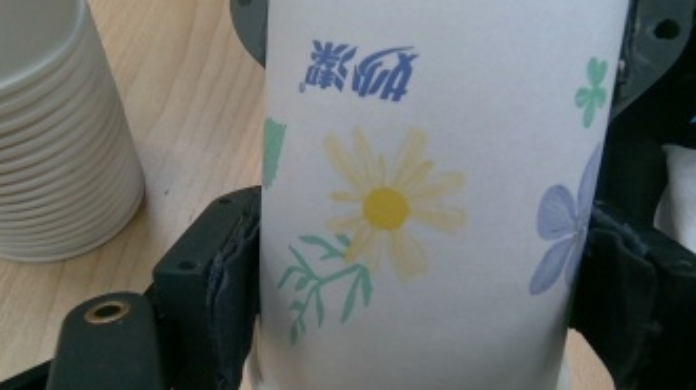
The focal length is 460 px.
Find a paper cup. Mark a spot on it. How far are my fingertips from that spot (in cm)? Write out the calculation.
Where the fingertips would meet: at (401, 243), depth ≈ 11.4 cm
Paper cup: at (441, 60), depth ≈ 5.8 cm
Ahead = object depth − fingertip depth = 5.8 − 11.4 = -5.6 cm
Right of the fingertips ≈ 0.0 cm
Down from the fingertips ≈ -2.7 cm
Distance = √(ahead² + right² + down²) = √((-5.6)² + 0.0² + (-2.7)²) = 6.2 cm
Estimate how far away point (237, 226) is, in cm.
8.3
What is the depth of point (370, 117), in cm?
6.2
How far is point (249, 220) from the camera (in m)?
0.09
